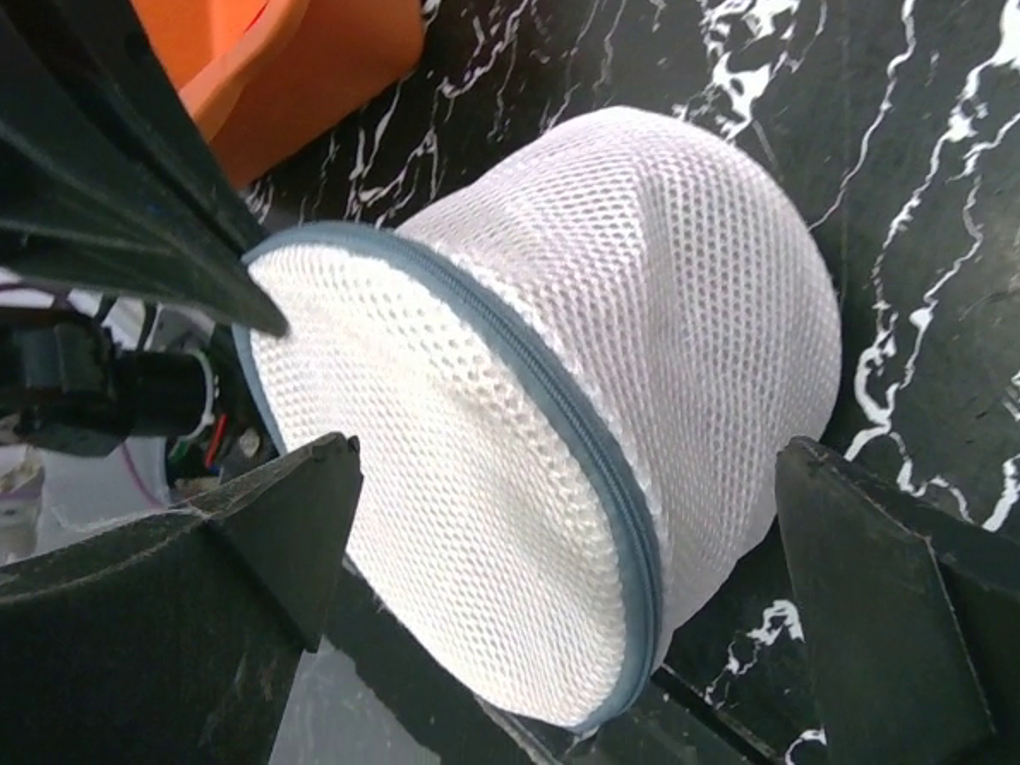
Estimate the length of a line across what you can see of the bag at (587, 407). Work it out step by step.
Real span: about 13.6 cm
Opposite edges: (453, 194), (707, 597)
Apparent span = sqrt((707 - 453)^2 + (597 - 194)^2) = 476 px
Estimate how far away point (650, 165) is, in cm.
21.5
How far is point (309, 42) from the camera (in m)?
0.371
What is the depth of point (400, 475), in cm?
21.9
